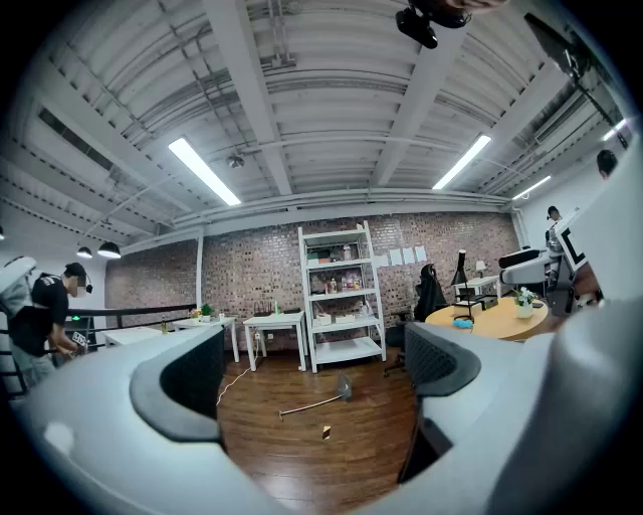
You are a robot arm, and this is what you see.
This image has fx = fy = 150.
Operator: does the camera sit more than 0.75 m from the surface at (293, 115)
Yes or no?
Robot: Yes.
